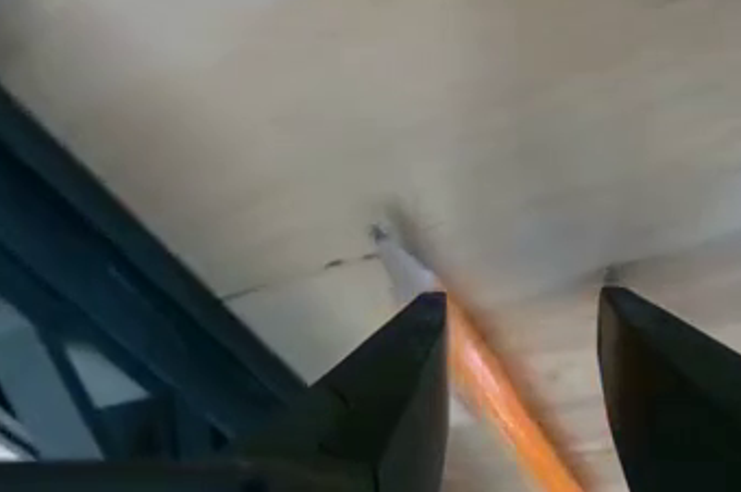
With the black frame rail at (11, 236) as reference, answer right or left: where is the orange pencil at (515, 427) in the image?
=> Right
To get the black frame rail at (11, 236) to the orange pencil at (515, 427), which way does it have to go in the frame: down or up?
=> Down
